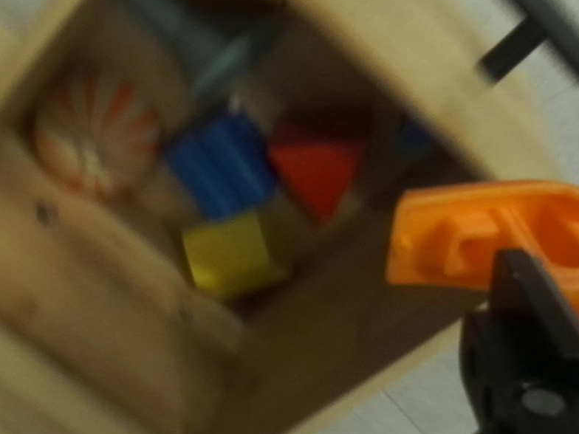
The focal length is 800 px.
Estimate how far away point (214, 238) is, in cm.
37.1
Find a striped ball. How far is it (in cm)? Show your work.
Location: (95, 135)
Edge pixels: (57, 180), (136, 84)
Size in pixels = √((136 − 57)² + (180 − 84)²) = 124 px
Physical size ≈ 5.6 cm
Distance = focal length × physical size / size in pixels = 800 × 5.6 / 124 = 36.1 cm
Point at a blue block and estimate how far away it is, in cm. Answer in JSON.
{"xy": [221, 166], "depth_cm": 34.1}
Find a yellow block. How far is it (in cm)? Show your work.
Location: (233, 257)
Edge pixels: (191, 272), (270, 241)
Size in pixels = √((270 − 191)² + (272 − 241)²) = 85 px
Physical size ≈ 4.0 cm
Distance = focal length × physical size / size in pixels = 800 × 4.0 / 85 = 37.6 cm
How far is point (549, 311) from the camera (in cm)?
13.3
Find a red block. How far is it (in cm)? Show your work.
Location: (319, 159)
Edge pixels: (271, 137), (354, 179)
Size in pixels = √((354 − 271)² + (179 − 137)²) = 93 px
Physical size ≈ 4.0 cm
Distance = focal length × physical size / size in pixels = 800 × 4.0 / 93 = 34.4 cm
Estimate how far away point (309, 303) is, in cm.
36.0
